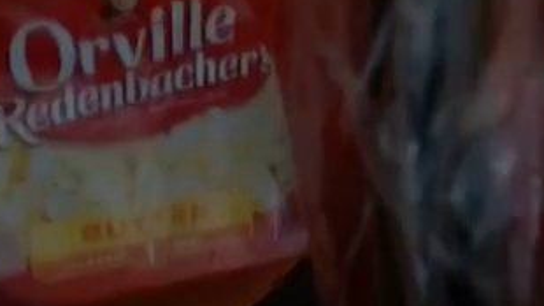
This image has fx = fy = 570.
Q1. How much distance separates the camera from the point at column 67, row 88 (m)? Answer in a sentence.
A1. The distance between the lens and the point at column 67, row 88 is 0.151m.

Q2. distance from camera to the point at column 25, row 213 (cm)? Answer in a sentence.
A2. From where the picture was taken, the point at column 25, row 213 is about 16.2cm away.

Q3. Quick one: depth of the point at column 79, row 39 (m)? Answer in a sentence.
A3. The distance between the lens and the point at column 79, row 39 is 0.145m.

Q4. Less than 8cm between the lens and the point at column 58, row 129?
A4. no

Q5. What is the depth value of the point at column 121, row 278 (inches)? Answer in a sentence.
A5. The point at column 121, row 278 lies at roughly 7.5in from the camera.

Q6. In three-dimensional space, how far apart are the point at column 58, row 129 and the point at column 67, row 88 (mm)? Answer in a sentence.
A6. The point at column 58, row 129 and the point at column 67, row 88 are 12mm apart.

